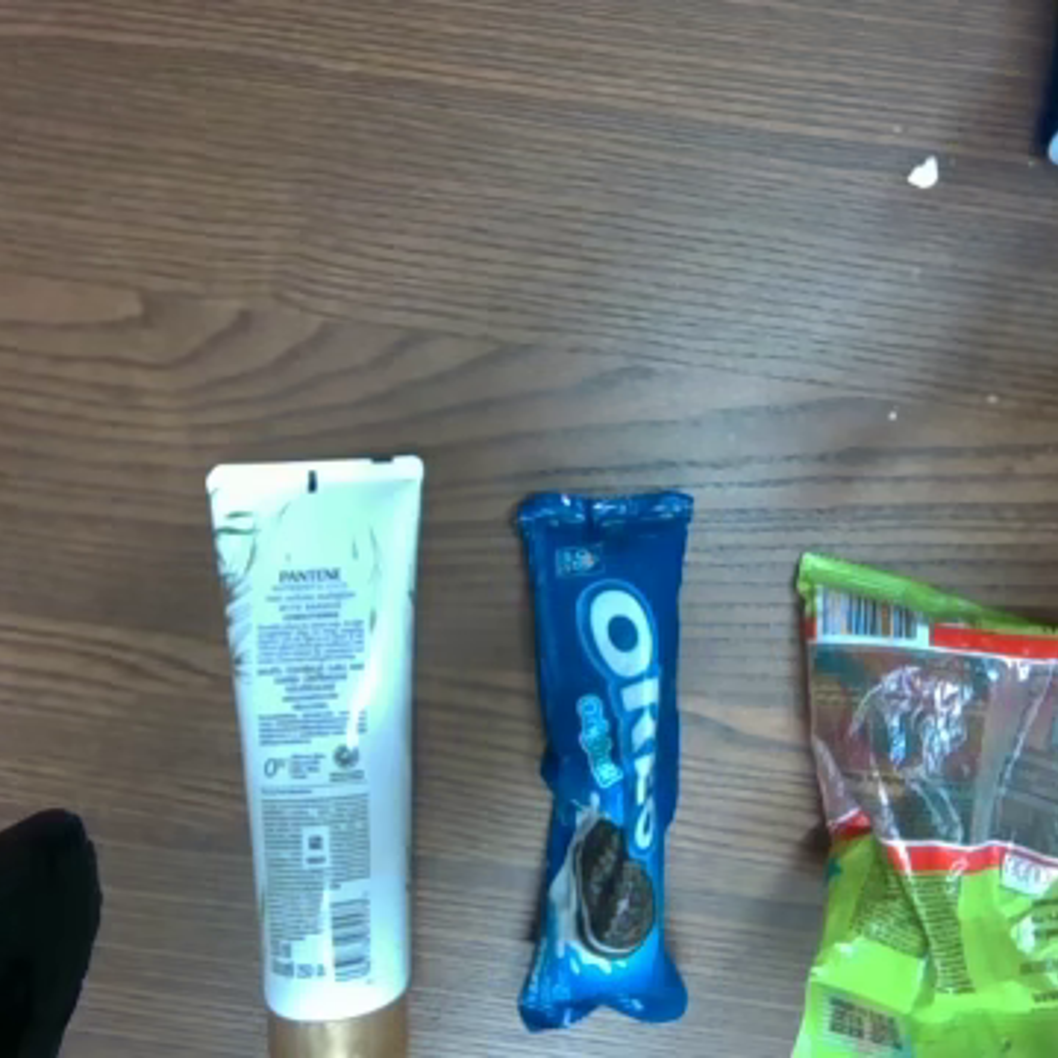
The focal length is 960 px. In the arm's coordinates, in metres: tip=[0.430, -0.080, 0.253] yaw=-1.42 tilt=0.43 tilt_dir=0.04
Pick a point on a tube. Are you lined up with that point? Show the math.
Tube: pixel (318, 518)
Spot straight below the gripper: (548, 610)
Gap right in the picture ≈ -0.081 m
Gap up in the picture ≈ 0.031 m
Picture right, in the arm's axes = (cos(yaw), sin(yaw)) = (cos(-1.42), sin(-1.42)) = (0.150, -0.989)
Picture up, in the arm's axes = (-sin(yaw), cos(yaw)) = (0.989, 0.150)
Move = gap right · picture right + gap up · picture up = -0.081 · (0.150, -0.989) + 0.031 · (0.989, 0.150) = (0.019, 0.085) m
New position = tip + move = (0.430, -0.080) + (0.019, 0.085) = (0.449, 0.005) m
Distance to move = √(0.019² + 0.085²) = 0.087 m
Lined up (within 0.02 m)? 0.087 ≥ 0.02, so no
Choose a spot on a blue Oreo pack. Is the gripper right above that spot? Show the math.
Blue Oreo pack: pixel (603, 545)
Spot straight below the gripper: (548, 610)
Gap right in the picture ≈ 0.019 m
Gap up in the picture ≈ 0.022 m
Picture right, in the arm's axes = (cos(yaw), sin(yaw)) = (cos(-1.42), sin(-1.42)) = (0.150, -0.989)
Picture up, in the arm's axes = (-sin(yaw), cos(yaw)) = (0.989, 0.150)
Move = gap right · picture right + gap up · picture up = 0.019 · (0.150, -0.989) + 0.022 · (0.989, 0.150) = (0.025, -0.015) m
New position = tip + move = (0.430, -0.080) + (0.025, -0.015) = (0.455, -0.095) m
Distance to move = √(0.025² + (-0.015)²) = 0.029 m
Lined up (within 0.02 m)? 0.029 ≥ 0.02, so no
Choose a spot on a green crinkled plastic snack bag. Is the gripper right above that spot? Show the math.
Green crinkled plastic snack bag: pixel (977, 706)
Spot straight below the gripper: (548, 610)
Gap right in the picture ≈ 0.146 m
Gap up in the picture ≈ -0.031 m
Picture right, in the arm's axes = (cos(yaw), sin(yaw)) = (cos(-1.42), sin(-1.42)) = (0.150, -0.989)
Picture up, in the arm's axes = (-sin(yaw), cos(yaw)) = (0.989, 0.150)
Move = gap right · picture right + gap up · picture up = 0.146 · (0.150, -0.989) + (-0.031) · (0.989, 0.150) = (-0.009, -0.149) m
New position = tip + move = (0.430, -0.080) + (-0.009, -0.149) = (0.421, -0.229) m
Distance to move = √((-0.009)² + (-0.149)²) = 0.149 m
Lined up (within 0.02 m)? 0.149 ≥ 0.02, so no
